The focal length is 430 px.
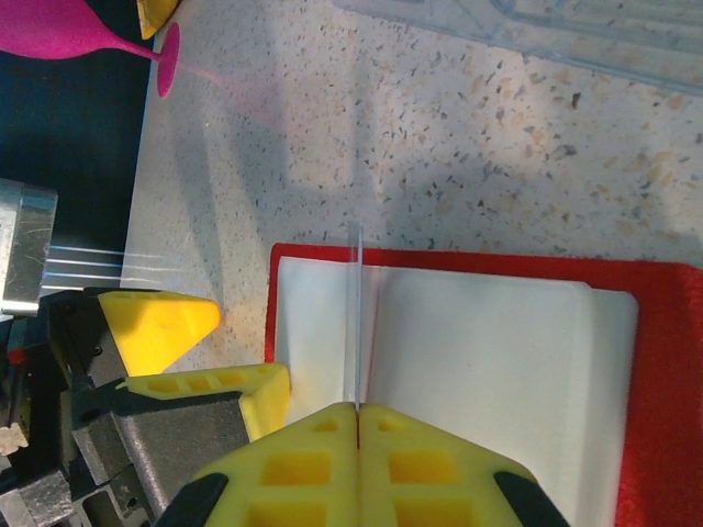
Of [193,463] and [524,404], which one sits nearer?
[524,404]

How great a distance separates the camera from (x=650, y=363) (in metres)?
0.080

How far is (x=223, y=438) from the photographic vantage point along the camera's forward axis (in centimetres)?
13.8

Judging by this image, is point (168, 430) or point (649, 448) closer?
point (649, 448)

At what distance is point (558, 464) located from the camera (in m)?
0.091

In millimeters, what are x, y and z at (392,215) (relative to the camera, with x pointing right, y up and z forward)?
(13, 18, 146)

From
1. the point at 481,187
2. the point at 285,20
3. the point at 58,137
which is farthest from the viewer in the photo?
the point at 58,137

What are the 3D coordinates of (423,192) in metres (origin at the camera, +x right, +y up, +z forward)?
(0.022, 0.024, 0.135)

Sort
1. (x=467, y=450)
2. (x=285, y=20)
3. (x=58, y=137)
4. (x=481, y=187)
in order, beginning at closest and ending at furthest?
(x=467, y=450), (x=481, y=187), (x=285, y=20), (x=58, y=137)

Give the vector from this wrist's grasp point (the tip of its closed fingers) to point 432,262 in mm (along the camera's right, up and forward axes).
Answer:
(21, 36, 32)

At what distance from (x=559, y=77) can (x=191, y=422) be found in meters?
0.139

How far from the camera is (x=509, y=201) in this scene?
0.362ft

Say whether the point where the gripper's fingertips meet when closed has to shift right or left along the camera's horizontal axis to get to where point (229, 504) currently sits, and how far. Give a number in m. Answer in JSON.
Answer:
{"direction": "left", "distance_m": 0.018}

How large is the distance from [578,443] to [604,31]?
0.294 ft

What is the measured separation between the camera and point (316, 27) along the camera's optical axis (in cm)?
19.9

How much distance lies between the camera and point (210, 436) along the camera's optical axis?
13.5 cm

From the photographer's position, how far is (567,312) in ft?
0.293

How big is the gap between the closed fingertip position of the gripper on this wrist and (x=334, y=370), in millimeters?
60

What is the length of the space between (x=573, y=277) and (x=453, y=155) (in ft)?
0.170

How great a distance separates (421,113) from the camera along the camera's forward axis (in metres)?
0.139

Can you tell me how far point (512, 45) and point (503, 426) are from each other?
9.7cm

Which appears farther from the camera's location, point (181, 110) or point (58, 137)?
point (58, 137)

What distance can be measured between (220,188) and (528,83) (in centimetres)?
22.0

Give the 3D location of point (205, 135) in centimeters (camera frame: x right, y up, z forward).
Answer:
(-11.0, 9.9, 32.1)

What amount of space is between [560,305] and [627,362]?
16 mm

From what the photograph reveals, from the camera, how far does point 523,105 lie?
0.359ft

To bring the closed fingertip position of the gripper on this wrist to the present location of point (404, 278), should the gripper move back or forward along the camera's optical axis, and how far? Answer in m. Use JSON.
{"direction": "forward", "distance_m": 0.033}
